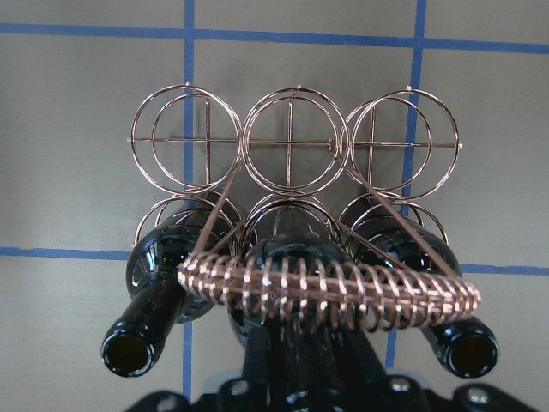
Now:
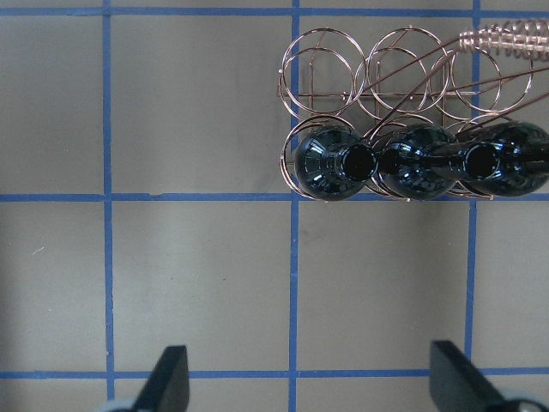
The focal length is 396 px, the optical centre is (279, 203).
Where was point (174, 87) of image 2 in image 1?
[42, 125]
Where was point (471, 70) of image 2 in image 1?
[407, 115]
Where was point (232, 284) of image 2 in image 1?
hidden
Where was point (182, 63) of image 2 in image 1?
[50, 96]
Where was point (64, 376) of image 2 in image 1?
out of view
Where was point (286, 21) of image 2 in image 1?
[177, 46]
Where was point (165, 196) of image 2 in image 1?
[36, 251]
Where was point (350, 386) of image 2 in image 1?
out of view
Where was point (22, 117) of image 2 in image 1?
out of view
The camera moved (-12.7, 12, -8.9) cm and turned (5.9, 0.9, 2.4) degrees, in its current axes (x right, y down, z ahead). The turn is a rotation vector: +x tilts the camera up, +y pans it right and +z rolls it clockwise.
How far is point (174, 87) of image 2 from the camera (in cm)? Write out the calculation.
Match in image 1: (42, 125)
Lens distortion: small
With the camera's turn undone = (42, 125) rotated by (-5.9, -0.9, -2.4) degrees = (35, 176)
Shift in x = 35 - 174 = -139 px
Pixels from centre = 35 - 279 = -244 px
Depth = (focal length × move right - pixels from centre × move ahead) / shift = (396 × (-12.7) - (-244) × (-8.9)) / (-139) = (-5029.2 - 2171.6) / (-139) = -7200.8 / (-139) = 51.8 cm
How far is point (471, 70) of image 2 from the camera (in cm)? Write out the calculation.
Match in image 1: (407, 115)
Lens distortion: small
With the camera's turn undone = (407, 115) rotated by (-5.9, -0.9, -2.4) degrees = (395, 152)
Shift in y = 152 - 70 = 82 px
Pixels from centre = 152 - 203 = -51 px
Depth = (focal length × move down - pixels from centre × move ahead) / shift = (396 × 12 - (-51) × (-8.9)) / 82 = (4752 - 453.9) / 82 = 4298.1 / 82 = 52.4 cm
